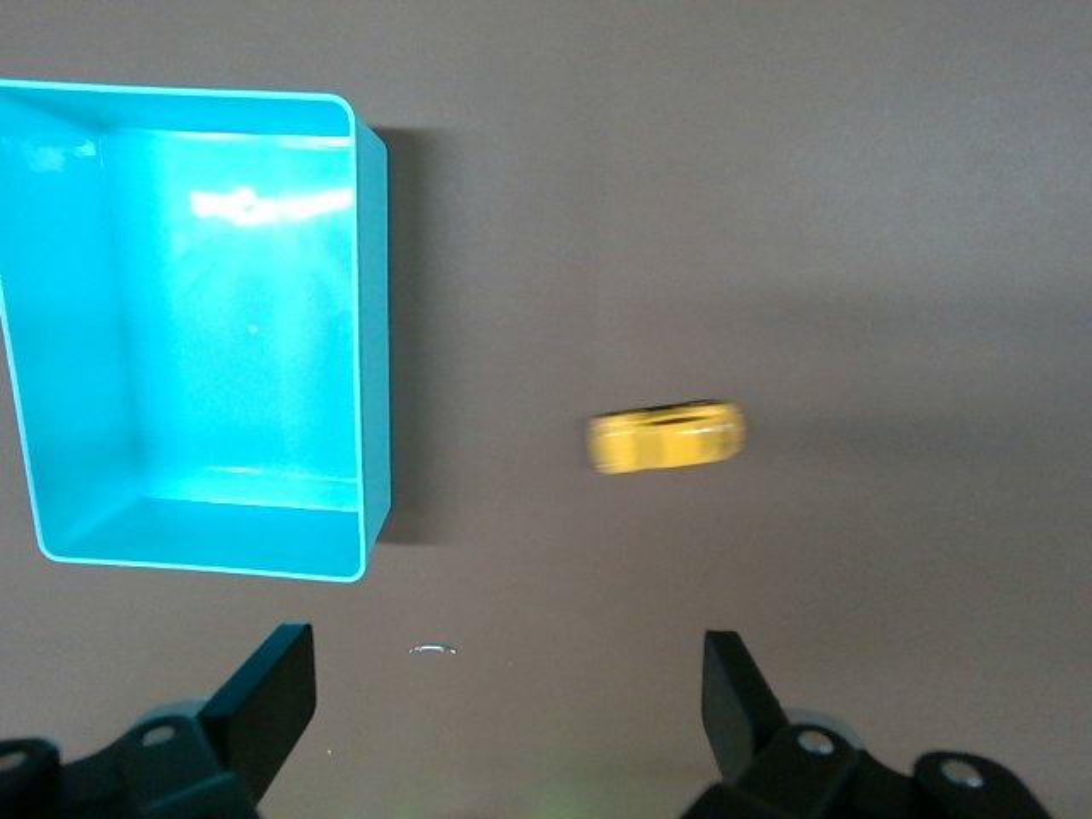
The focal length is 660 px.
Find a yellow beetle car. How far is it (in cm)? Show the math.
Location: (691, 434)
Edge pixels: (590, 447), (744, 426)
Size in pixels = √((744 − 590)² + (447 − 426)²) = 155 px
True size ≈ 12.5 cm
Distance from the camera = focal length × true size / size in pixels = 660 × 12.5 / 155 = 53.2 cm
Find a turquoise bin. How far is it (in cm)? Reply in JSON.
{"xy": [195, 234], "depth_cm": 51.4}
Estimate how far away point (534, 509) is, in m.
0.561
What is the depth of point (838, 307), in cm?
50.8
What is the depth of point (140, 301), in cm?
52.9
